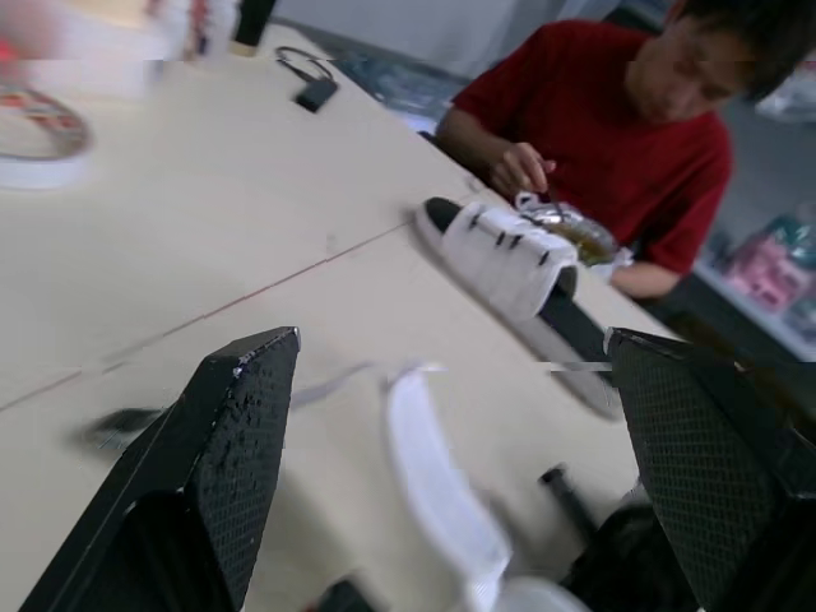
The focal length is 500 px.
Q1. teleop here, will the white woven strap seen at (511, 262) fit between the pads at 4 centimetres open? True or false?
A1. False.

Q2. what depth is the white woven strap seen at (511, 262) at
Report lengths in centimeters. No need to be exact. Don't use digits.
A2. Forty-two centimetres.

